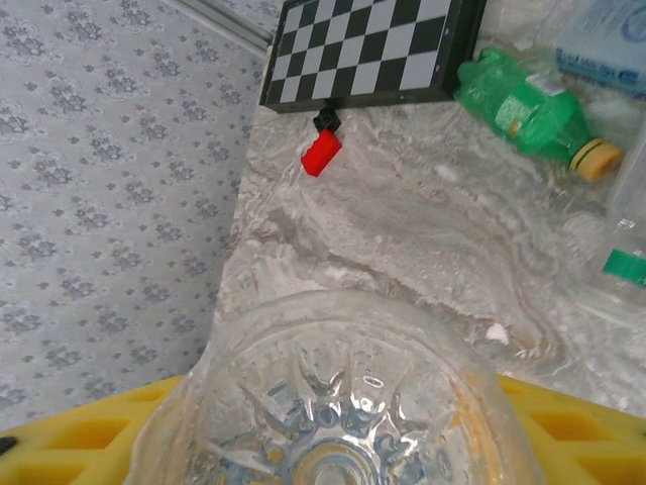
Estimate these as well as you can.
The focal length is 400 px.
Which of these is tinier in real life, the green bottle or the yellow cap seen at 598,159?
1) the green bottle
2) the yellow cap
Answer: 2) the yellow cap
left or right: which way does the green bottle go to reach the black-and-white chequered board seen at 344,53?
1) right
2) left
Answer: 2) left
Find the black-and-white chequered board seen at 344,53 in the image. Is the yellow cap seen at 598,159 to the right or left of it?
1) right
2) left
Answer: 1) right
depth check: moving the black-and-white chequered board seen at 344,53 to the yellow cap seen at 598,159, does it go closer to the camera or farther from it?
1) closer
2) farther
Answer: 1) closer
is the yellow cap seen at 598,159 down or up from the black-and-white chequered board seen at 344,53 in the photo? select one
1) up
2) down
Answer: 2) down
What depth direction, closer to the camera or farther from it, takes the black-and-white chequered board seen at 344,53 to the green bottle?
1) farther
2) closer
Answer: 2) closer
